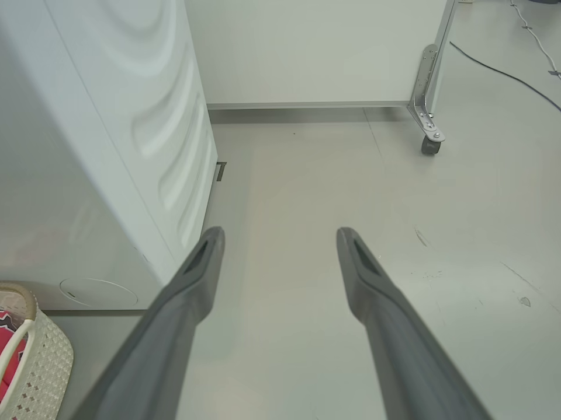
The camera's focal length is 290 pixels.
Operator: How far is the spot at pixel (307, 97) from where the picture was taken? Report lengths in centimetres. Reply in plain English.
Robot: Its depth is about 87.7 centimetres.
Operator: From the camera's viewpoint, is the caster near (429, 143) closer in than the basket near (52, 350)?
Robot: No
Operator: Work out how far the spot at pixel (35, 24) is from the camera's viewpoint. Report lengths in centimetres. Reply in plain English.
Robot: 20.5 centimetres, roughly.
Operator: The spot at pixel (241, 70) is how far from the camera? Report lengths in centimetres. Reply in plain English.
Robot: Close to 81.9 centimetres.
